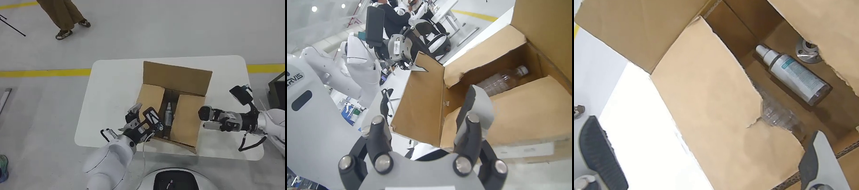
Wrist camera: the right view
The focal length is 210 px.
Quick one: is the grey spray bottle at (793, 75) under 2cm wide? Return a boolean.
False
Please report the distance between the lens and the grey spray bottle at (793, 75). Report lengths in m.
0.332m, roughly.
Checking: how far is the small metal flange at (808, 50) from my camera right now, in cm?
Depth: 34.1cm.
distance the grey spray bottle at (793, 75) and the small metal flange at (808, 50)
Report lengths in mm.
Somewhere around 53mm.
